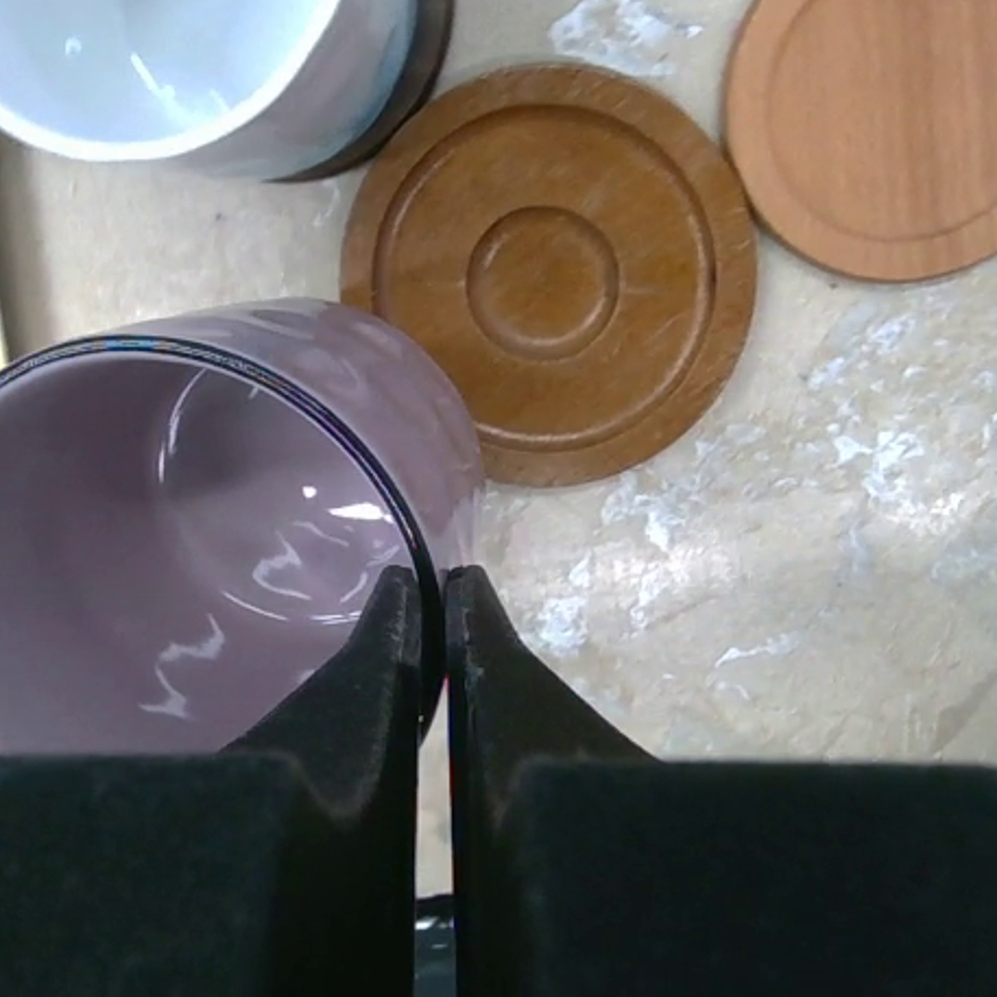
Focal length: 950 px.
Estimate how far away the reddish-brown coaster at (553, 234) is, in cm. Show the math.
Actual size ≈ 10.7 cm
Edges: (433, 104), (694, 420)
Apparent size = sqrt((694 - 433)^2 + (420 - 104)^2) = 410 px
Depth = focal length * actual size / apparent size = 950 * 10.7 / 410 = 24.8 cm
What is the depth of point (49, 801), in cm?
3.3
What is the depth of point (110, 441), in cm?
18.0
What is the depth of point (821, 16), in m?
0.23
